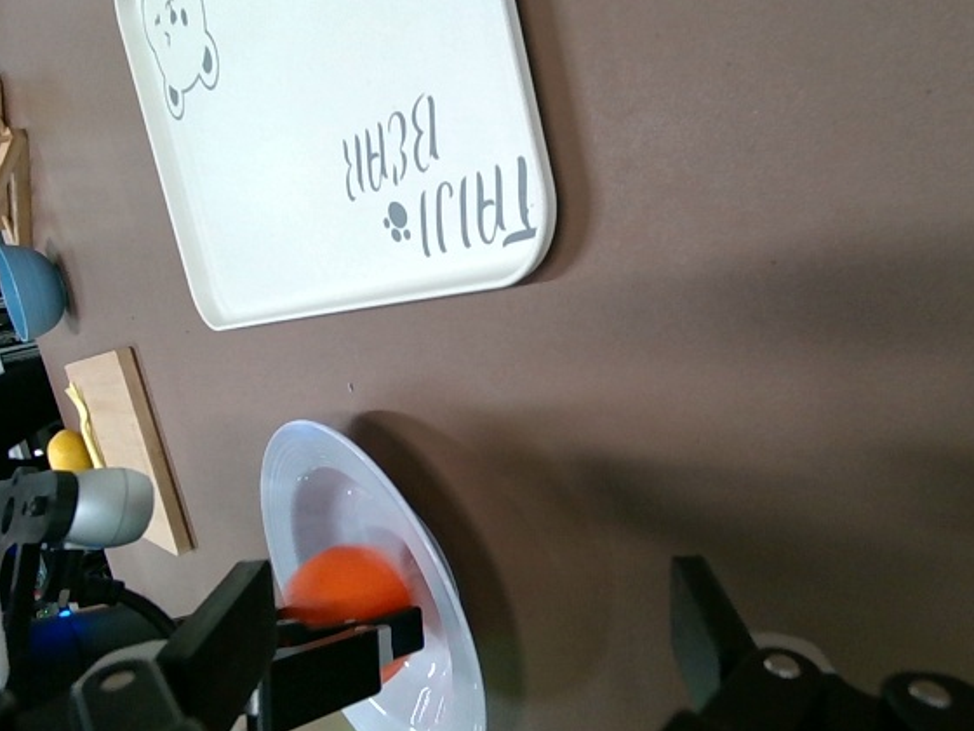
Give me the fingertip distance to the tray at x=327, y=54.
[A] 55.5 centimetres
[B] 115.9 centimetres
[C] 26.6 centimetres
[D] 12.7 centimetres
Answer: C
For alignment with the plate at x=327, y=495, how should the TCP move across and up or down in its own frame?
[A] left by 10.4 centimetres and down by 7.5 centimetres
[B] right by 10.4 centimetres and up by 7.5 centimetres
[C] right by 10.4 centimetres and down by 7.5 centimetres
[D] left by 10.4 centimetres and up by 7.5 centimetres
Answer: A
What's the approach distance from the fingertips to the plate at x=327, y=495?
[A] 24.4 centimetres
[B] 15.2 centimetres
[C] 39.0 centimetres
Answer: A
